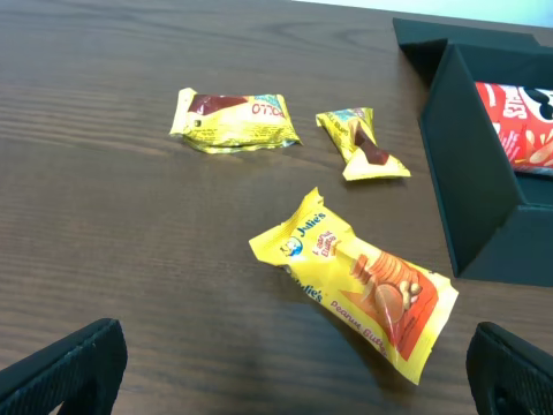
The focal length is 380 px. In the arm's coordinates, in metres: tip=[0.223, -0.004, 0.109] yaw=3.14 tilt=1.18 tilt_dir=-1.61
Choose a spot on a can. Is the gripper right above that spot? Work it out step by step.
Can: at (548, 122)
Where the gripper would land: below the image
Gap right in the image ≈ 0.192 m
Gap up in the image ≈ 0.188 m
Image right, in the arm's axes = (cos(yaw), sin(yaw)) = (cos(3.14), sin(3.14)) = (-1.000, 0.002)
Image up, in the arm's axes = (-sin(yaw), cos(yaw)) = (-0.002, -1.000)
Move = gap right · image right + gap up · image up = 0.192 · (-1.000, 0.002) + 0.188 · (-0.002, -1.000) = (-0.192, -0.188) m
New position = tip + move = (0.223, -0.004) + (-0.192, -0.188) = (0.031, -0.192) m
Distance to move = √((-0.192)² + (-0.188)²) = 0.269 m
Lined up (within 0.02 m)? 0.269 ≥ 0.02, so no
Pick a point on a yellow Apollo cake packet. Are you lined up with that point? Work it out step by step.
Yellow Apollo cake packet: at (224, 122)
Where the gripper would land: below the image
Gap right in the image ≈ -0.048 m
Gap up in the image ≈ 0.211 m
Image right, in the arm's axes = (cos(yaw), sin(yaw)) = (cos(3.14), sin(3.14)) = (-1.000, 0.002)
Image up, in the arm's axes = (-sin(yaw), cos(yaw)) = (-0.002, -1.000)
Move = gap right · image right + gap up · image up = -0.048 · (-1.000, 0.002) + 0.211 · (-0.002, -1.000) = (0.048, -0.211) m
New position = tip + move = (0.223, -0.004) + (0.048, -0.211) = (0.271, -0.215) m
Distance to move = √(0.048² + (-0.211)²) = 0.216 m
Lined up (within 0.02 m)? 0.216 ≥ 0.02, so no
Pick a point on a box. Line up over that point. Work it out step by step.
Box: at (543, 231)
Where the gripper would land: below the image
Gap right in the image ≈ 0.144 m
Gap up in the image ≈ 0.088 m
Image right, in the arm's axes = (cos(yaw), sin(yaw)) = (cos(3.14), sin(3.14)) = (-1.000, 0.002)
Image up, in the arm's axes = (-sin(yaw), cos(yaw)) = (-0.002, -1.000)
Move = gap right · image right + gap up · image up = 0.144 · (-1.000, 0.002) + 0.088 · (-0.002, -1.000) = (-0.144, -0.088) m
New position = tip + move = (0.223, -0.004) + (-0.144, -0.088) = (0.079, -0.092) m
Distance to move = √((-0.144)² + (-0.088)²) = 0.169 m
Lined up already (within 0.02 m)? 0.169 ≥ 0.02, so no
